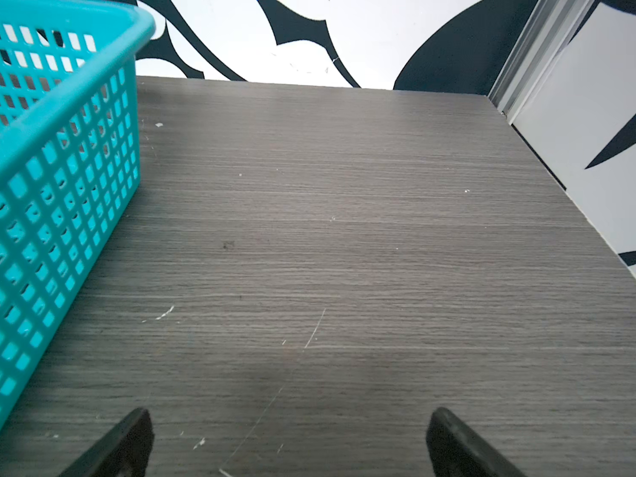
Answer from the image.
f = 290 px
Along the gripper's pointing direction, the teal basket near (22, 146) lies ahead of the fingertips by 4 cm.
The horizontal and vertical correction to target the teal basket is 10 cm left and 8 cm up.
